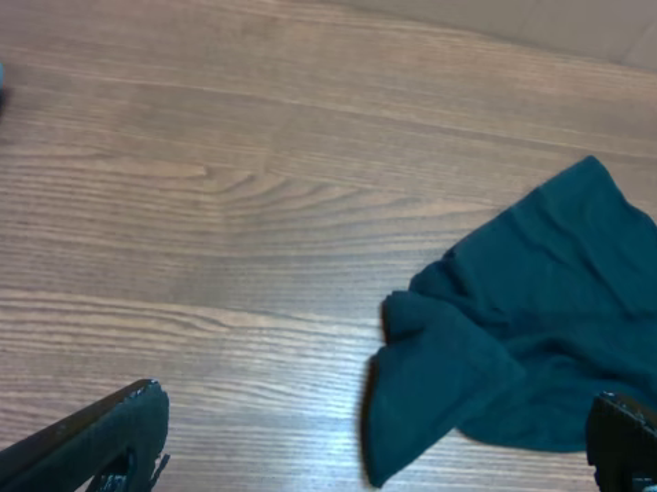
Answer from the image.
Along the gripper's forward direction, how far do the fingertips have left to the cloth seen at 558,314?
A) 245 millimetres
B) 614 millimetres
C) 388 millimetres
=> A)
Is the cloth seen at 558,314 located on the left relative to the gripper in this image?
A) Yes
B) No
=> B)
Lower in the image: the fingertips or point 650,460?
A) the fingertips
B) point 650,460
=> B)
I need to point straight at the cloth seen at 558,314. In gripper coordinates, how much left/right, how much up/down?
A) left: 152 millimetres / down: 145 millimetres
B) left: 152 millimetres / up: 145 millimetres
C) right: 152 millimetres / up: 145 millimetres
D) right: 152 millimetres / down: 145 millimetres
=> D)
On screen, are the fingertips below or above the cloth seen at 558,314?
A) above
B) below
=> B)
